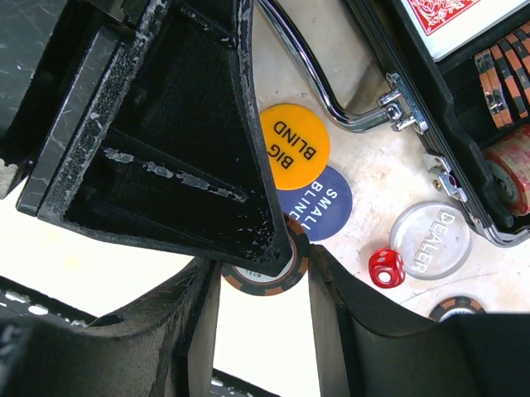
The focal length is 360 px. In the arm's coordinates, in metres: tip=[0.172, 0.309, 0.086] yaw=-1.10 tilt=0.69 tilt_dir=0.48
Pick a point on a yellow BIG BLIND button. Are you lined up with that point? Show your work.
Yellow BIG BLIND button: at (296, 136)
Spot straight below the gripper: (271, 213)
Error right in the image ≈ 0.015 m
Error up in the image ≈ 0.046 m
Image right, in the arm's axes = (cos(yaw), sin(yaw)) = (cos(-1.10), sin(-1.10)) = (0.454, -0.891)
Image up, in the arm's axes = (-sin(yaw), cos(yaw)) = (0.891, 0.454)
Move = error right × image right + error up × image up = 0.015 × (0.454, -0.891) + 0.046 × (0.891, 0.454) = (0.048, 0.008) m
Target = tip + move = (0.172, 0.309) + (0.048, 0.008) = (0.220, 0.317) m
Length of the move = √(0.048² + 0.008²) = 0.049 m
Lined up (within 0.02 m)? 0.049 ≥ 0.02, so no
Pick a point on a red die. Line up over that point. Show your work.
Red die: at (387, 265)
Spot straight below the gripper: (271, 213)
Error right in the image ≈ 0.069 m
Error up in the image ≈ -0.027 m
Image right, in the arm's axes = (cos(yaw), sin(yaw)) = (cos(-1.10), sin(-1.10)) = (0.454, -0.891)
Image up, in the arm's axes = (-sin(yaw), cos(yaw)) = (0.891, 0.454)
Move = error right × image right + error up × image up = 0.069 × (0.454, -0.891) + (-0.027) × (0.891, 0.454) = (0.007, -0.074) m
Target = tip + move = (0.172, 0.309) + (0.007, -0.074) = (0.179, 0.235) m
Length of the move = √(0.007² + (-0.074)²) = 0.074 m
Lined up to begin with (within 0.02 m)? 0.074 ≥ 0.02, so no
